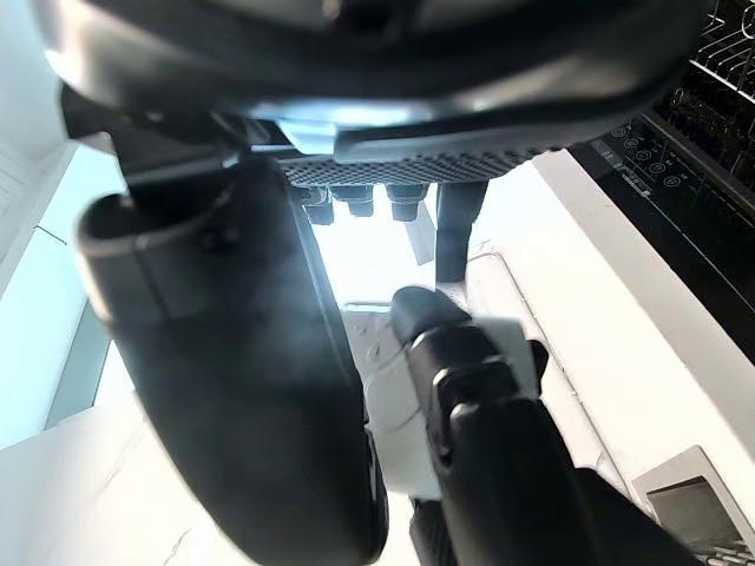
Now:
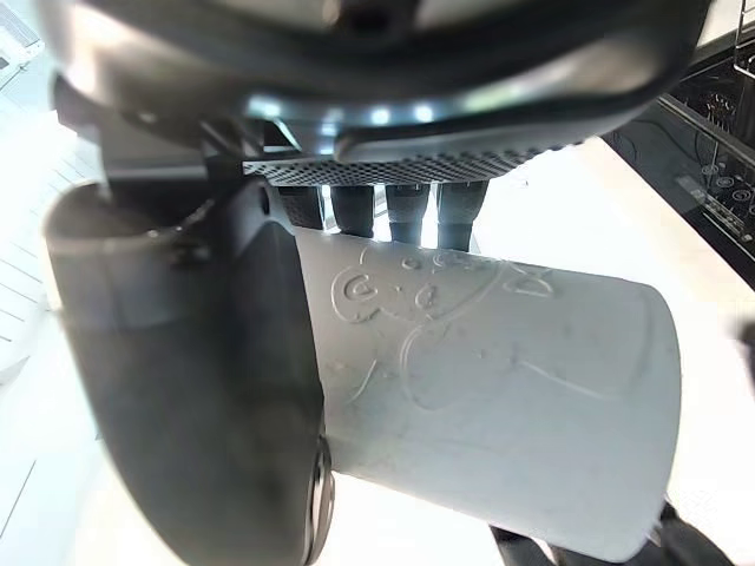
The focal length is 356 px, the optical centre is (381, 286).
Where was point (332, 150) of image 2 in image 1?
on the gripper
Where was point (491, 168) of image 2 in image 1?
on the gripper
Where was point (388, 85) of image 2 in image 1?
on the gripper
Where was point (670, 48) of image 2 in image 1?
on the gripper
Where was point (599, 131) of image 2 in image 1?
on the gripper
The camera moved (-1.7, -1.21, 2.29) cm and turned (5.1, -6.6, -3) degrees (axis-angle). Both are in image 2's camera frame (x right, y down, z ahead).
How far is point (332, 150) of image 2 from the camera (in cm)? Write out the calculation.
Match in image 1: it moves with the camera, so can't triangulate
Estimated depth ≈ 6.6 cm
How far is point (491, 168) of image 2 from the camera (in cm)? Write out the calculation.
Match in image 1: it moves with the camera, so can't triangulate
Estimated depth ≈ 7.5 cm
